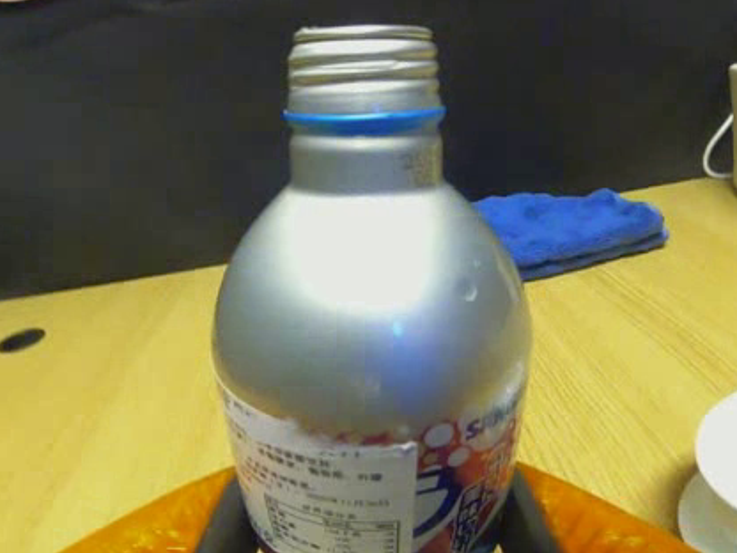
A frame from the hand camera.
quick check: the point at column 85, row 245 or the point at column 46, row 84 closer to cam? Answer: The point at column 46, row 84.
quick check: the point at column 505, row 319 or the point at column 608, row 98 closer to cam? Answer: The point at column 505, row 319.
quick check: the point at column 620, row 387 or the point at column 342, row 401 closer to cam? Answer: The point at column 342, row 401.
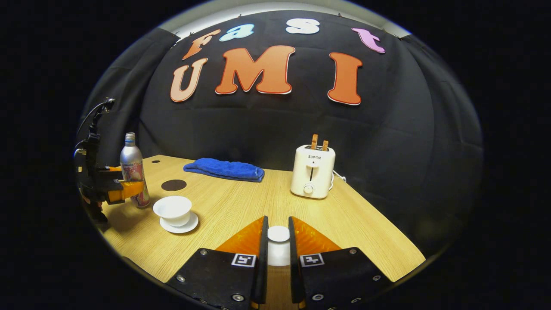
quick check: the lid located at column 279, row 235 or the point at column 335, row 126 closer to cam? Answer: The lid located at column 279, row 235.
quick check: the point at column 345, row 205 or the point at column 247, row 75 closer to cam? Answer: The point at column 345, row 205.
quick check: the point at column 345, row 244 or the point at column 181, row 140 closer to cam? Answer: The point at column 345, row 244.
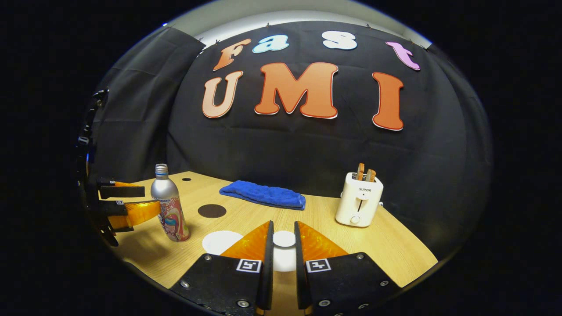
quick check: the point at column 344, row 171 or the white teacup lid located at column 284, row 239 closer to cam? Answer: The white teacup lid located at column 284, row 239.
quick check: the bottle located at column 169, row 210 or the dark round coaster located at column 211, row 211 closer to cam? Answer: The bottle.
quick check: the point at column 239, row 89 or the point at column 297, row 205 closer to cam? Answer: The point at column 297, row 205.
